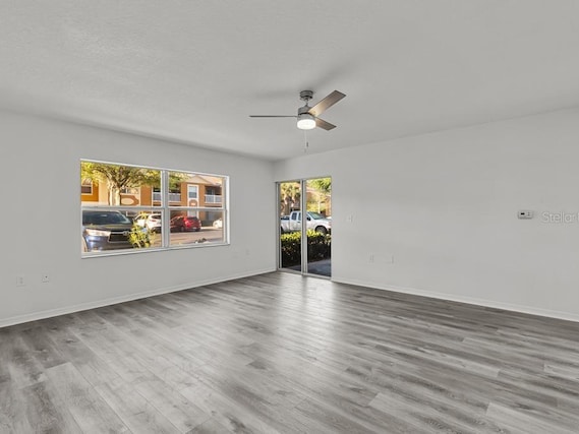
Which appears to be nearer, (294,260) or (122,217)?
(122,217)

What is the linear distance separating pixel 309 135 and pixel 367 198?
5.33 ft

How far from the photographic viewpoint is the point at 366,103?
3.48 m

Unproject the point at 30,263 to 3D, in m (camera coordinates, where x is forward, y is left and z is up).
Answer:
(3.60, 3.24, -0.58)

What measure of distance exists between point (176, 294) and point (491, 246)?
4.82 m

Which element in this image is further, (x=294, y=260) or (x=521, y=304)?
(x=294, y=260)

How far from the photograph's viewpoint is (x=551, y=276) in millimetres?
3945

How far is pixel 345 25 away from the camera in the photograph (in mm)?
2062

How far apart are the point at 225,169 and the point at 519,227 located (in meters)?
4.84

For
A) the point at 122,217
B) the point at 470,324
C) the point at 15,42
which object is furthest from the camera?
the point at 122,217

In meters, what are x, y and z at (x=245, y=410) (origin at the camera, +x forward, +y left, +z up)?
(2.01, 0.30, -1.30)

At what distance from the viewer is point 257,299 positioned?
15.2ft

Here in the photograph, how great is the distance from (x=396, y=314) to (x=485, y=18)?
10.5 feet

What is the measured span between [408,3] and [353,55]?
2.01 feet

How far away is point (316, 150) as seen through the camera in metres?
5.97

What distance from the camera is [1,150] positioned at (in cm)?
341

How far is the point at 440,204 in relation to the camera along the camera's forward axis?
476 centimetres

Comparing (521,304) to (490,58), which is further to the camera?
(521,304)

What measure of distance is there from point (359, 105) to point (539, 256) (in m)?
3.05

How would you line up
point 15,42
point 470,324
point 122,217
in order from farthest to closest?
point 122,217, point 470,324, point 15,42

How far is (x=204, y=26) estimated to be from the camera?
2.03 meters

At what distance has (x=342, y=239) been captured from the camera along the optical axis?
5847 mm

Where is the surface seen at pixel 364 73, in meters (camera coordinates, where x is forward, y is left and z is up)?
(2.76, -0.68, 1.30)
